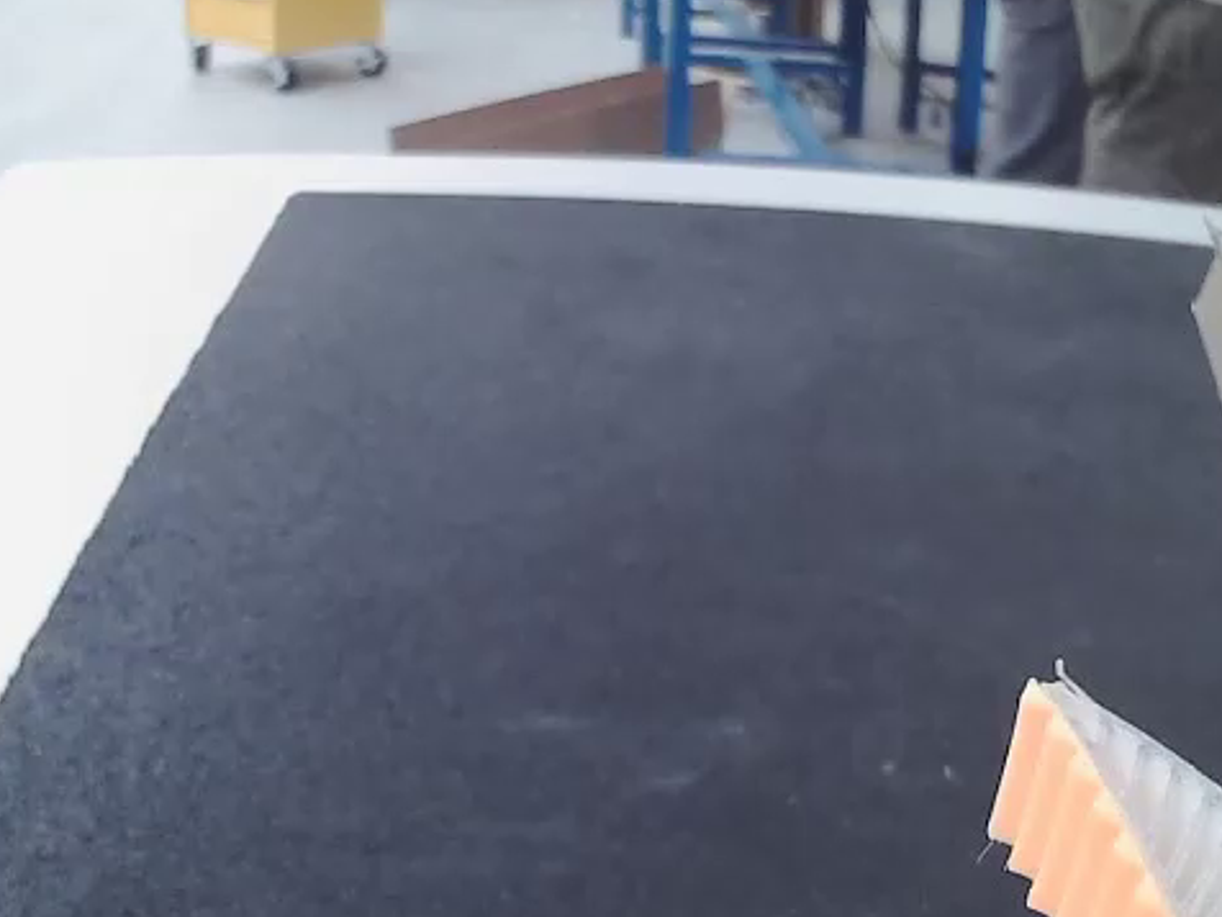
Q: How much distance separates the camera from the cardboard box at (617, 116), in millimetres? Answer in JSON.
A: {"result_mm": 3077}
